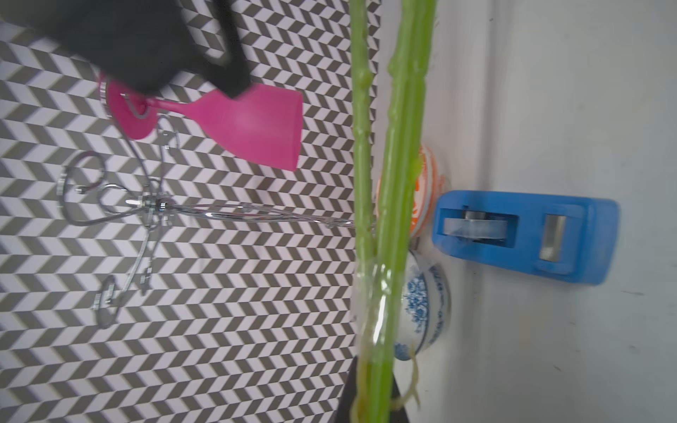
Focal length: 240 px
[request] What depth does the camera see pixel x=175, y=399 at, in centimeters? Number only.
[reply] 40.5
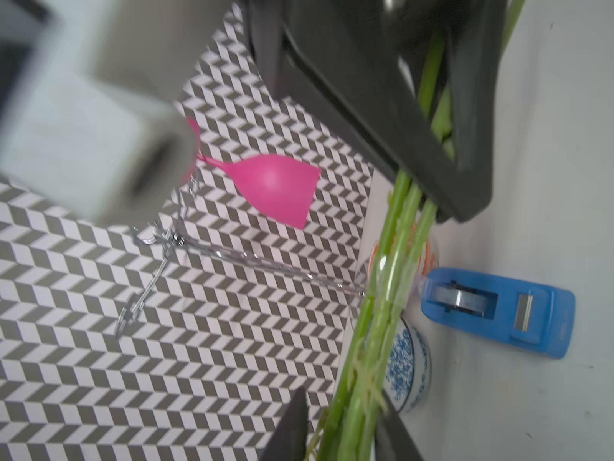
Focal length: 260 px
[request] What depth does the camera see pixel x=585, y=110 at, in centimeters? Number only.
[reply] 20.4
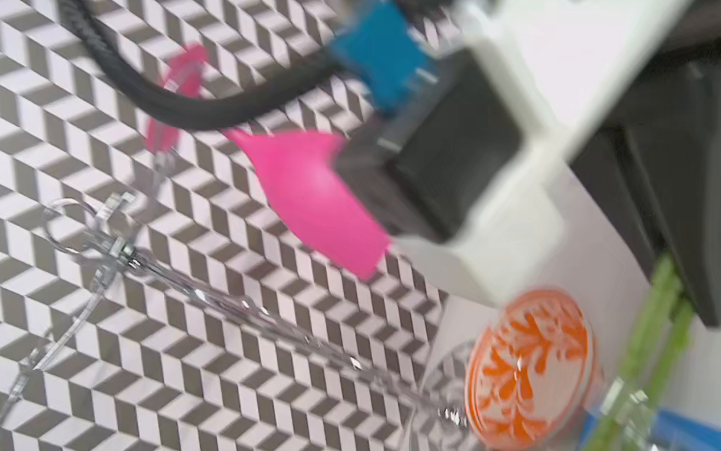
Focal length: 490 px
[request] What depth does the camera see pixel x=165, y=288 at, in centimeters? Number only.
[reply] 47.9
